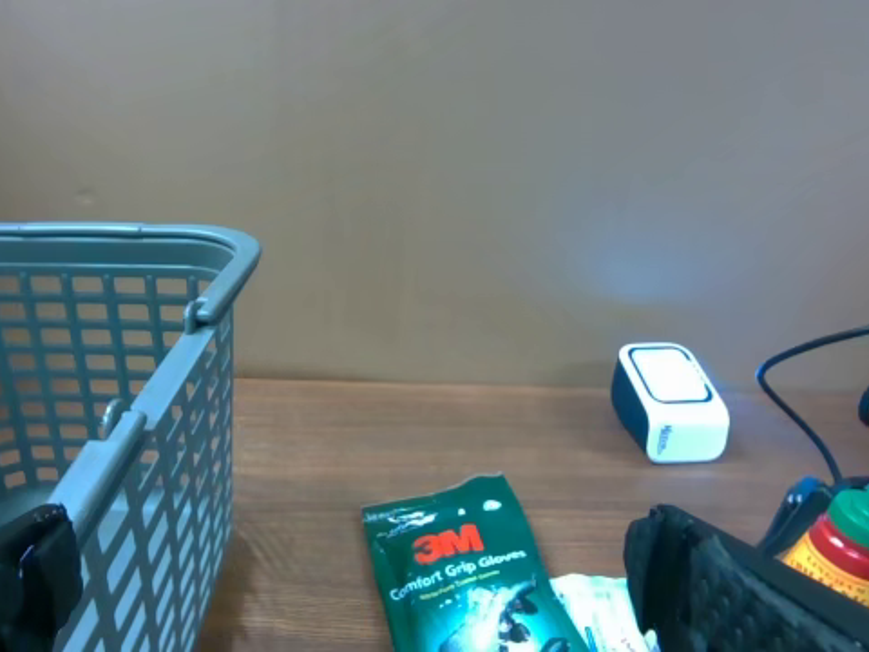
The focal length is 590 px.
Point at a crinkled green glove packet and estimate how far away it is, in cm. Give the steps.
Pixel: (458, 569)
Edges: (384, 604), (539, 561)
Apparent size = sqrt((539 - 384)**2 + (604 - 561)**2) = 161 px
Real size ~ 12.6 cm
Depth = focal length * real size / apparent size = 590 * 12.6 / 161 = 46.2 cm
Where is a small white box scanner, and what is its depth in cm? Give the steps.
Pixel: (668, 401)
Edges: (629, 345), (704, 460)
Apparent size = sqrt((704 - 629)**2 + (460 - 345)**2) = 137 px
Real size ~ 14.5 cm
Depth = focal length * real size / apparent size = 590 * 14.5 / 137 = 62.4 cm
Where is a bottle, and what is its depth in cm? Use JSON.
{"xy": [853, 549], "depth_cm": 34.9}
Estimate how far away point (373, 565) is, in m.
0.51
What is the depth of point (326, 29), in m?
0.61
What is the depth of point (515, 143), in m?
0.65
